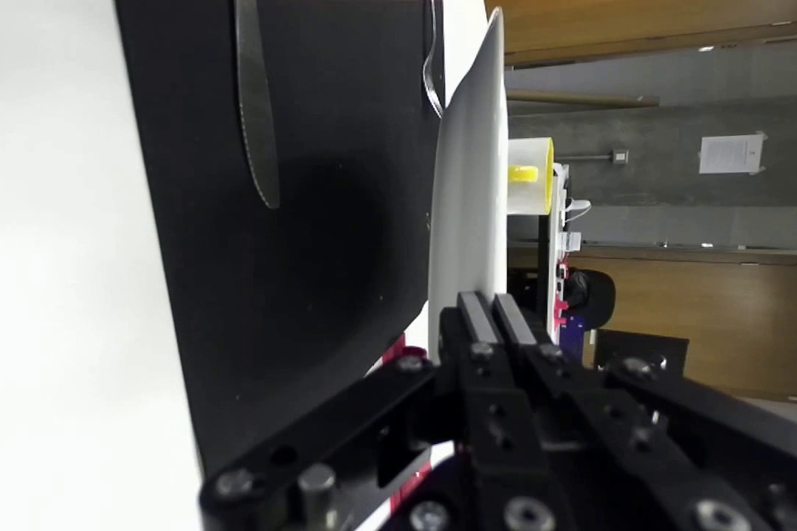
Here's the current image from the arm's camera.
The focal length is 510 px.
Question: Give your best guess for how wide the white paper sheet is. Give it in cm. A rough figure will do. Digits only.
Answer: 28

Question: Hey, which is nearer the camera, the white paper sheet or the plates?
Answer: plates

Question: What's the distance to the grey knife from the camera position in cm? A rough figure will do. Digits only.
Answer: 22

